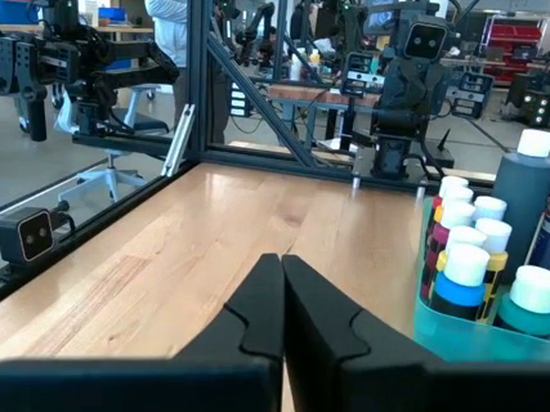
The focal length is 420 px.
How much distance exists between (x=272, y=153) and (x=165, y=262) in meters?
0.41

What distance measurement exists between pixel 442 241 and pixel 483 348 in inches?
5.04

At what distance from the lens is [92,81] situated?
0.81 meters

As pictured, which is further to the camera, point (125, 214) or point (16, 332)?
point (125, 214)

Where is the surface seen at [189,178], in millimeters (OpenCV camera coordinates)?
(-148, -48, 713)

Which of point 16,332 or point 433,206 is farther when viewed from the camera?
point 433,206

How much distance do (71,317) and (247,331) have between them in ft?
1.15

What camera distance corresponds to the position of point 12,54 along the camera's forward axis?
68.2cm

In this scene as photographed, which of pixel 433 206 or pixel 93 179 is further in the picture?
pixel 93 179

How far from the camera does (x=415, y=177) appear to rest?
0.74m

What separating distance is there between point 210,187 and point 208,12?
0.994ft

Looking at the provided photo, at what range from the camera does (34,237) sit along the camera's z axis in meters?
0.41

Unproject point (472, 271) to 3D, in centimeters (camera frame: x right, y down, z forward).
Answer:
(14.0, 4.7, 31.0)

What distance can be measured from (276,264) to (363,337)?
35 mm

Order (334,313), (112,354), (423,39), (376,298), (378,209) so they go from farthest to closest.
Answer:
(378,209) → (423,39) → (376,298) → (112,354) → (334,313)

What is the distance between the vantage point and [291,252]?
50.1cm

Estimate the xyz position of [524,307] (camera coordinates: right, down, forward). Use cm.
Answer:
(16.7, 6.8, 29.3)

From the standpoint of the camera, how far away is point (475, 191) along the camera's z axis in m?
0.73

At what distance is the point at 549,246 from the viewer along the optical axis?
446mm

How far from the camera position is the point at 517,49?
5372mm

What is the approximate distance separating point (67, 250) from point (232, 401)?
49.3 centimetres

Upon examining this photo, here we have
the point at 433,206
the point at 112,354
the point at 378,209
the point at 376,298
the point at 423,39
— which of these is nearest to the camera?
the point at 112,354

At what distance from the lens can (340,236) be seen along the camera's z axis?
554 millimetres
